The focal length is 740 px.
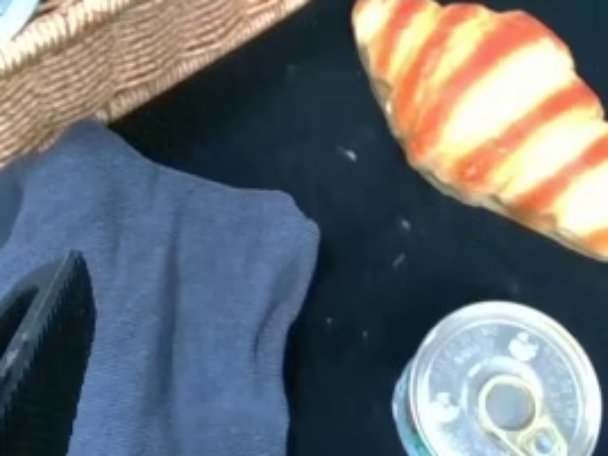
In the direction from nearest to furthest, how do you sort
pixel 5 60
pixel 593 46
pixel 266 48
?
1. pixel 5 60
2. pixel 266 48
3. pixel 593 46

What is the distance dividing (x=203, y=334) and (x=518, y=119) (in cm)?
14.5

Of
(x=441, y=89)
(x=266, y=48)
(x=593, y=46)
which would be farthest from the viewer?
(x=593, y=46)

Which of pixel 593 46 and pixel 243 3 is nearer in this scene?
pixel 243 3

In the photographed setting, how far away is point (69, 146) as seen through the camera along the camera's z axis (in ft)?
0.903

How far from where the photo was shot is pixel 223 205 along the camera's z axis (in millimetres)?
279

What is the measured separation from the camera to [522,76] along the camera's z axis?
0.289 metres

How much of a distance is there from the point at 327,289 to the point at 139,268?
2.89 inches

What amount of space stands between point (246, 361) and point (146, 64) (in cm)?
12.3

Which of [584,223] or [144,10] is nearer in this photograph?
[144,10]

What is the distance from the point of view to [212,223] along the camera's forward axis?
275 mm

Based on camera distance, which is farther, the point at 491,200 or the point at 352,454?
the point at 491,200

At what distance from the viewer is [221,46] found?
0.319 metres

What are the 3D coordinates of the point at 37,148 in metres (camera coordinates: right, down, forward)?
(-0.102, -0.030, 0.282)

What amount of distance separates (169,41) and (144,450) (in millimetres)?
155

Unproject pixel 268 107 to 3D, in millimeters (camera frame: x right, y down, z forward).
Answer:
(-15, -50, 317)

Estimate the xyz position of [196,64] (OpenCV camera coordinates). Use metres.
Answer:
(-0.046, -0.068, 0.316)

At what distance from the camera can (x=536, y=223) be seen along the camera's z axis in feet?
0.973

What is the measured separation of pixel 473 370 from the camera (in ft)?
0.805

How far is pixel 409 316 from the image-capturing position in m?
0.286

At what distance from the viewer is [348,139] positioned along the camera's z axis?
31.5cm

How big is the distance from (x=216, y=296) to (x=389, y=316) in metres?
0.069

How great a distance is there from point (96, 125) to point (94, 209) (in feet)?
0.124
